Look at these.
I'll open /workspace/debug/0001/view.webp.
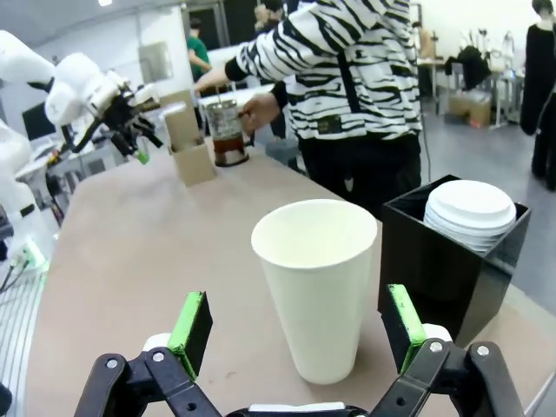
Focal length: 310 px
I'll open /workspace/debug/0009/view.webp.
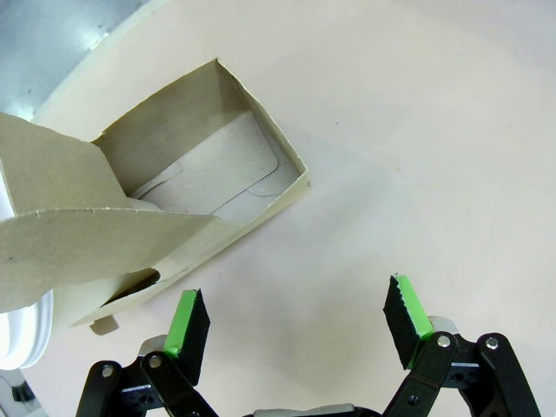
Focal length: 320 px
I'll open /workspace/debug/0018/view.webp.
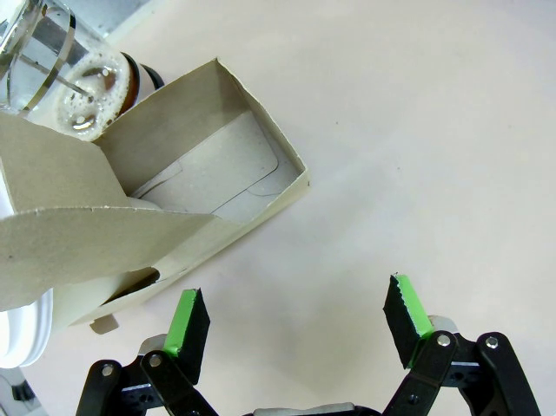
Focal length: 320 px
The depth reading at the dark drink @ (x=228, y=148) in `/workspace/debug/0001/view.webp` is 83 cm.
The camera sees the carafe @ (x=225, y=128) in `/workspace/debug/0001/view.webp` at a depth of 81 cm.
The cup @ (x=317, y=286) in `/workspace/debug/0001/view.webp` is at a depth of 20 cm.
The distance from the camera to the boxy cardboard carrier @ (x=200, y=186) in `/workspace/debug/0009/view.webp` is 25 cm.
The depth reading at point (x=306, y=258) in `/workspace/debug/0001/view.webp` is 27 cm.
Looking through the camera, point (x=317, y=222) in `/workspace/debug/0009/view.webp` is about 24 cm away.
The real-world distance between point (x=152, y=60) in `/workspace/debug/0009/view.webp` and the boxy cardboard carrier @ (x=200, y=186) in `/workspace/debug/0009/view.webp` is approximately 14 cm.
